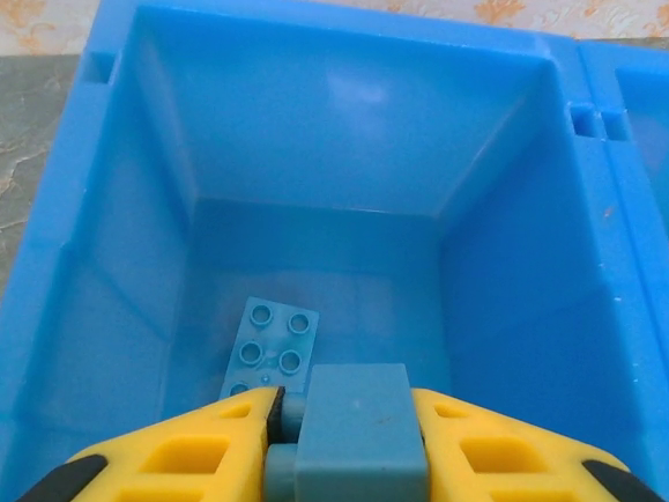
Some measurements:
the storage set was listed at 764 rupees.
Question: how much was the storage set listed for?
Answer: 764 rupees

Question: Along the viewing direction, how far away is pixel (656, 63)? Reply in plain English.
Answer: Looking through the camera, pixel (656, 63) is about 15.2 cm away.

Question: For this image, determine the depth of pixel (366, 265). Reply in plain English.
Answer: The camera depth at pixel (366, 265) is 22.5 cm.

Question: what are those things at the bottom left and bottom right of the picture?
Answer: yellow gripper fingers

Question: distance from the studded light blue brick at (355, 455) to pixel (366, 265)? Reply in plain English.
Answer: Going straight from the studded light blue brick at (355, 455) to pixel (366, 265) covers 16.0 cm.

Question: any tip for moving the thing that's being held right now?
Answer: keep a firm grip, lift it straight up

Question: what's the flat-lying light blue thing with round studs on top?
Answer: a toy building brick

